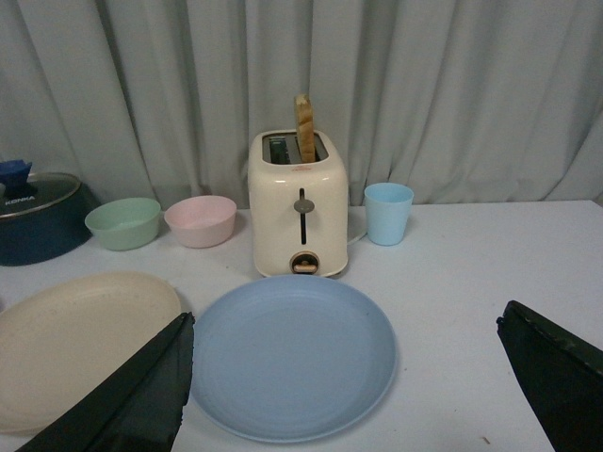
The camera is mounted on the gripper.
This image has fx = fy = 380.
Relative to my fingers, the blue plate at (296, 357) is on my left.
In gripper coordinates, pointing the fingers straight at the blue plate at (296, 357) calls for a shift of 15 mm to the left and 257 mm down.
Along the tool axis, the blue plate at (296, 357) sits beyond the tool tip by 211 mm.
